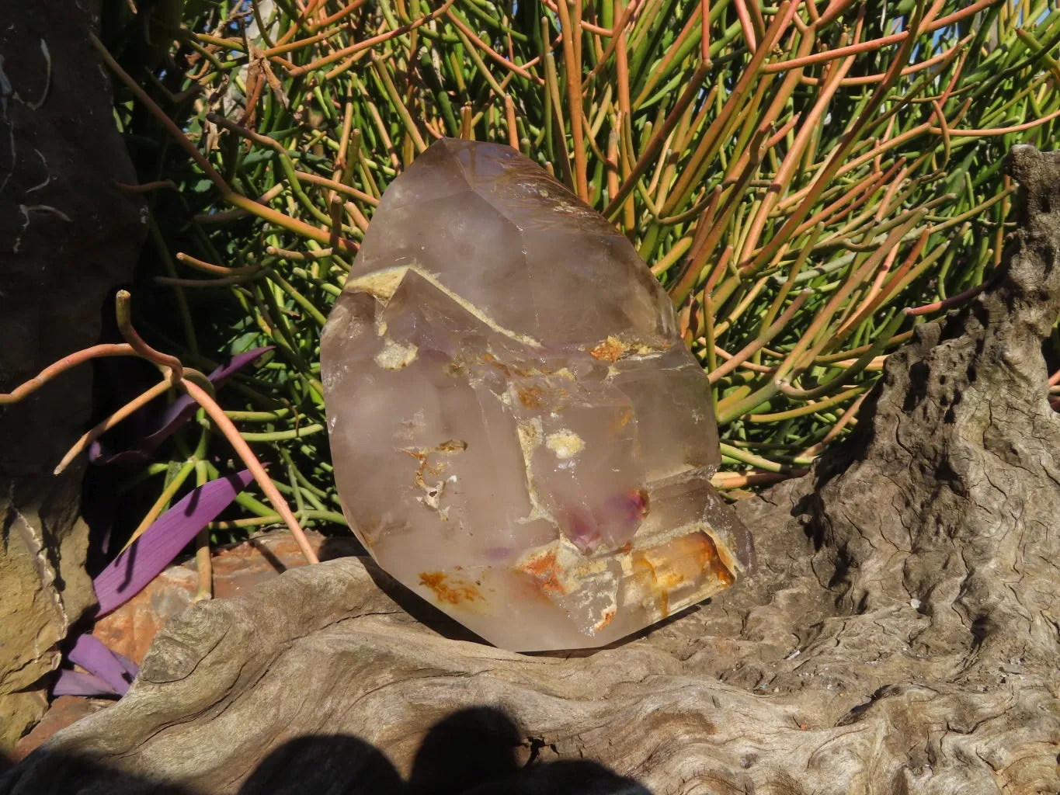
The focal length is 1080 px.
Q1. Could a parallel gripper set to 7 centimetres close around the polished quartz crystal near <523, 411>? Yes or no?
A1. no

